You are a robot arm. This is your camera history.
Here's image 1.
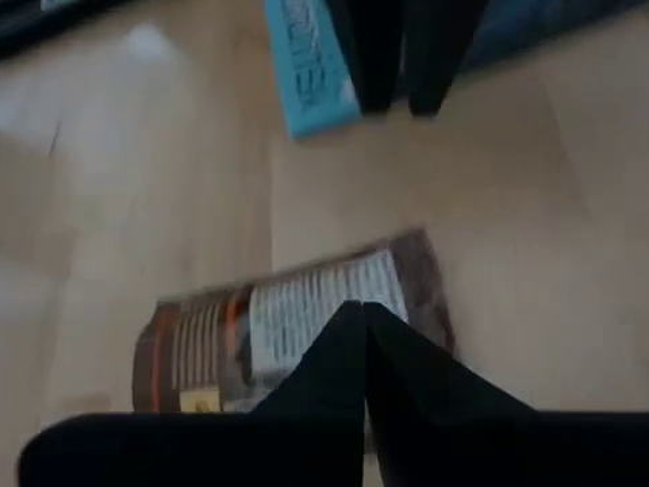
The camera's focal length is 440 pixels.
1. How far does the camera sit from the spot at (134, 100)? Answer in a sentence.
The distance between the lens and the spot at (134, 100) is 11.6 inches.
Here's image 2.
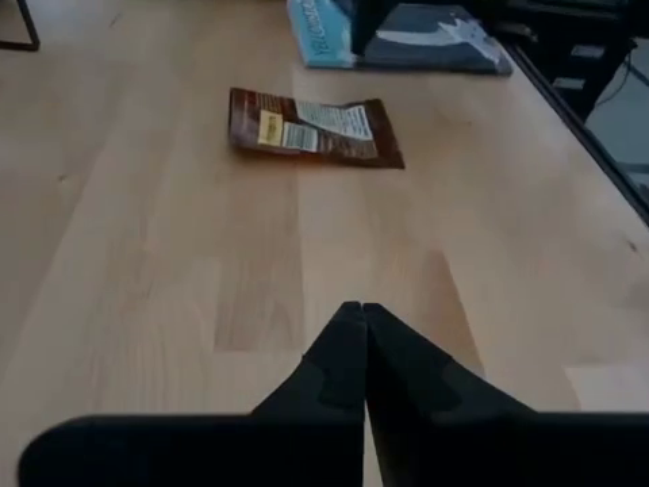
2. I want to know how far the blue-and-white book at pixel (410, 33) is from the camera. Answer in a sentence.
From the lens, the blue-and-white book at pixel (410, 33) is about 18.7 inches away.
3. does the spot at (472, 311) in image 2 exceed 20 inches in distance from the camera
no
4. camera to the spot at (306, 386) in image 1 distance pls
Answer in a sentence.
Along the camera's viewing axis, the spot at (306, 386) in image 1 is 2.6 inches out.
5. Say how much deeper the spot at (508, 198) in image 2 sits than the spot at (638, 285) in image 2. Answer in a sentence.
How much farther the spot at (508, 198) in image 2 is than the spot at (638, 285) in image 2 from the camera: 1.7 inches.
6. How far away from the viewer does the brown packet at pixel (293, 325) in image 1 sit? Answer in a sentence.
Along the camera's viewing axis, the brown packet at pixel (293, 325) in image 1 is 6.8 inches out.
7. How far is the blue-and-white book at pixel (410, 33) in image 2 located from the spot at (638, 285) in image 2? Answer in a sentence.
The spot at (638, 285) in image 2 lies at a distance from the blue-and-white book at pixel (410, 33) in image 2 of about 13.5 inches.
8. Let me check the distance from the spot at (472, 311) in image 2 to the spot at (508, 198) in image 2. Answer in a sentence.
The spot at (472, 311) in image 2 and the spot at (508, 198) in image 2 sit about 4.4 inches from each other.
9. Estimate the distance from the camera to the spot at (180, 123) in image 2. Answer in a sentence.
Along the camera's viewing axis, the spot at (180, 123) in image 2 is 12.6 inches out.
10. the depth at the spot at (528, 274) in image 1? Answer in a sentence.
The spot at (528, 274) in image 1 has a depth from the camera of 6.2 inches.
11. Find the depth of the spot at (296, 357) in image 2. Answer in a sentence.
The distance from the camera to the spot at (296, 357) in image 2 comes out to 8.0 inches.
